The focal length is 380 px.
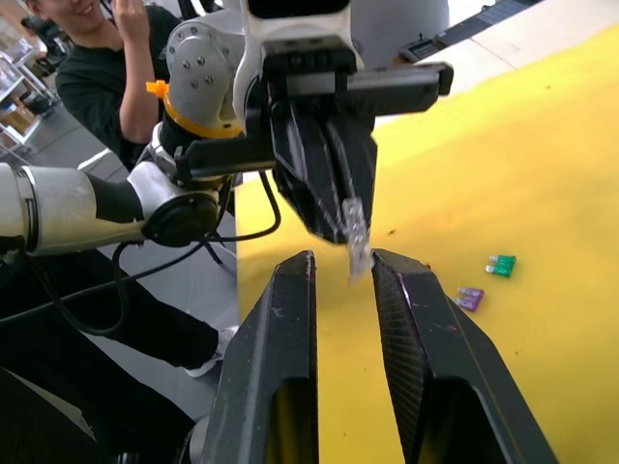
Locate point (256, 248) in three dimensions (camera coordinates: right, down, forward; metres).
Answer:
(-0.059, 0.022, 0.417)

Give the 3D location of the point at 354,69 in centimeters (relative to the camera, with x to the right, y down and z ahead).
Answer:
(1.8, -6.4, 14.9)

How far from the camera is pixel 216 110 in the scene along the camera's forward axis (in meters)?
0.252

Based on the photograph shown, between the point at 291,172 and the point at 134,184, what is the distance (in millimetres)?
233

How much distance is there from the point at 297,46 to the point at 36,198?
0.217 meters

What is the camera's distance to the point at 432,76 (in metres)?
0.163

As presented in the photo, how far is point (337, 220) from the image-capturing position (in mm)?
103

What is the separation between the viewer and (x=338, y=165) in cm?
12.0

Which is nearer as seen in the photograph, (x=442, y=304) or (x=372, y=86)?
(x=442, y=304)

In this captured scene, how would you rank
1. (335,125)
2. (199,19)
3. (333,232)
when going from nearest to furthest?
(333,232)
(335,125)
(199,19)

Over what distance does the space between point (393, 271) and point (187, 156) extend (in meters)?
0.115

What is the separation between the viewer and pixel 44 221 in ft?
0.839

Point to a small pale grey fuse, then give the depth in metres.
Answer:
[356, 237], 0.096 metres

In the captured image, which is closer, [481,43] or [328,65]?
[328,65]

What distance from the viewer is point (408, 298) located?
0.070 metres

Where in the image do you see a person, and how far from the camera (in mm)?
(97, 58), 960 mm

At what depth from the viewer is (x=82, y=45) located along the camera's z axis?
0.955 metres

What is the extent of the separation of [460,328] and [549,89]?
1.453ft

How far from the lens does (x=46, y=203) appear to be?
25.6 cm
